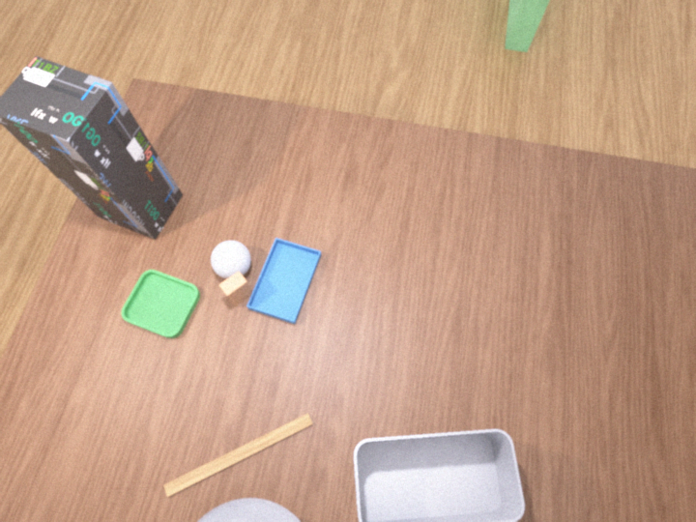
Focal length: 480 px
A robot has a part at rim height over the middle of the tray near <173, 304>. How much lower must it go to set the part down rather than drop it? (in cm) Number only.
1
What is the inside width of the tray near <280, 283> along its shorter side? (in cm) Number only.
7
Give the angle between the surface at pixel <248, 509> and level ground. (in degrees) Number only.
47
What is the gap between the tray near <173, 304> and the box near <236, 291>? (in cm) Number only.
4
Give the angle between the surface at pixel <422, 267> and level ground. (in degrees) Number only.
0
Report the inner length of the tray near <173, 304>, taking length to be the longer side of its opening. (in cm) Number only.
9
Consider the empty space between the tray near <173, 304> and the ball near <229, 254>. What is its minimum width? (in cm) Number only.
4
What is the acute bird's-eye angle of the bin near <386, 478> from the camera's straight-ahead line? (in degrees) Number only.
86
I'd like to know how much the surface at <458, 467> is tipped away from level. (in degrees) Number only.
0
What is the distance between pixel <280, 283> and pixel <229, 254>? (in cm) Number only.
9
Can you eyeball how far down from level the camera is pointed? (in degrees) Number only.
68
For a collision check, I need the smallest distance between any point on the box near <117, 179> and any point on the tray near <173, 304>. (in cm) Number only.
5
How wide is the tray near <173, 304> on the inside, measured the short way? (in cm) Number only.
8
